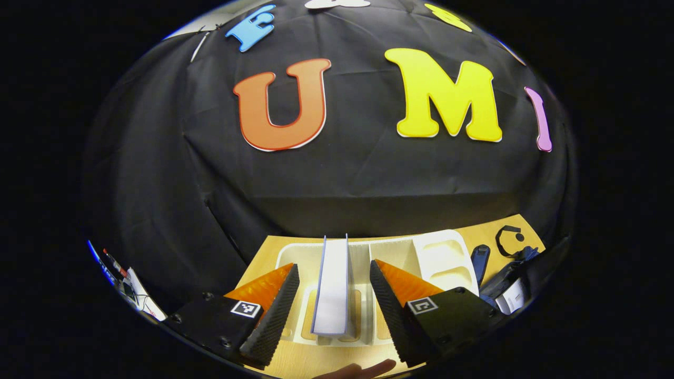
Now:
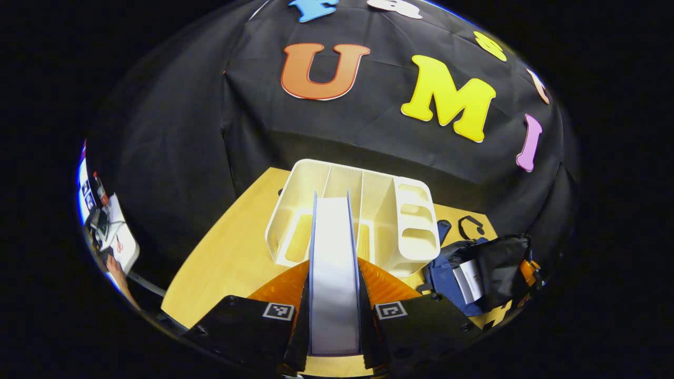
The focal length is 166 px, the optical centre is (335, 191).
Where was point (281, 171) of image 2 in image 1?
[281, 239]
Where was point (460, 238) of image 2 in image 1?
[503, 260]
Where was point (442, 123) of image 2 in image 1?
[453, 132]
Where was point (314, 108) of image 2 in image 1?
[291, 160]
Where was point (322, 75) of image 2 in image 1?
[285, 113]
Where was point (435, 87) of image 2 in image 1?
[427, 86]
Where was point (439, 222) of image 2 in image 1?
[475, 251]
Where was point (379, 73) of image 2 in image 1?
[354, 88]
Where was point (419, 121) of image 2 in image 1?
[425, 140]
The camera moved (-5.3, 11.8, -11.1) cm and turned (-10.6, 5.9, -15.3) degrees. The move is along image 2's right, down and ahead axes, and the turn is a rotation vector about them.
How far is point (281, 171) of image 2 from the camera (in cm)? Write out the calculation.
In image 1: (281, 239)
Lens distortion: too large to triangulate
Depth by eye: about 67.5 cm
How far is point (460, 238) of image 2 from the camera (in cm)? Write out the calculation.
In image 1: (503, 260)
Lens distortion: too large to triangulate
Depth by eye: about 48.8 cm
